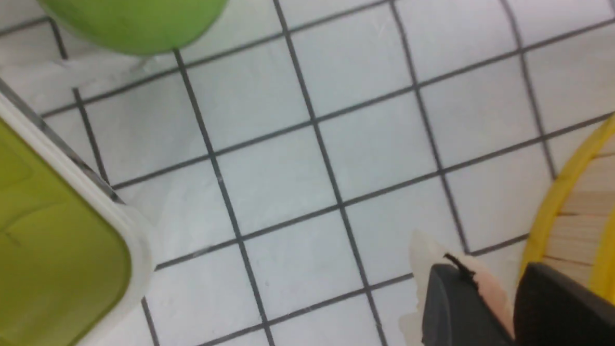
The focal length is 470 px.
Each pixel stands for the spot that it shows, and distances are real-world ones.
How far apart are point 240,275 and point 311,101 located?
9.0 centimetres

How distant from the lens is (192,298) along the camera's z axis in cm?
21.9

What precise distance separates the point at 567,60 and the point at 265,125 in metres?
0.150

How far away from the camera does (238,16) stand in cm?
22.9

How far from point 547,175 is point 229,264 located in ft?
0.519

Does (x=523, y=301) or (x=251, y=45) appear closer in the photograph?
(x=523, y=301)

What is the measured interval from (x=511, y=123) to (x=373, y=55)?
7.5 cm

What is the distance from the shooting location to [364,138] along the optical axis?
0.742 feet

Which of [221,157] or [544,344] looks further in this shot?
[221,157]

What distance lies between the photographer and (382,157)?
0.226 m

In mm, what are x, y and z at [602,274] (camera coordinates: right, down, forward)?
(119, 41, 190)

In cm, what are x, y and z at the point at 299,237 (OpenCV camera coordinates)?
(-0.4, 3.1, 22.2)

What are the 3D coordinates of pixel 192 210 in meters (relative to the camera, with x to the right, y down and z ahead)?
(-0.055, 0.018, 0.222)

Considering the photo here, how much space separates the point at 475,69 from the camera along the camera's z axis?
0.230 m

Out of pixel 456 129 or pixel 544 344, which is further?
pixel 456 129

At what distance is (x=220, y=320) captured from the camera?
0.218m

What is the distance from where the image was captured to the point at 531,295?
0.337 ft

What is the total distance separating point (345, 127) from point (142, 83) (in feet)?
0.325

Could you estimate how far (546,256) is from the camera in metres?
0.217

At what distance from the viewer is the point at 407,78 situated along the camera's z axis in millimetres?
229
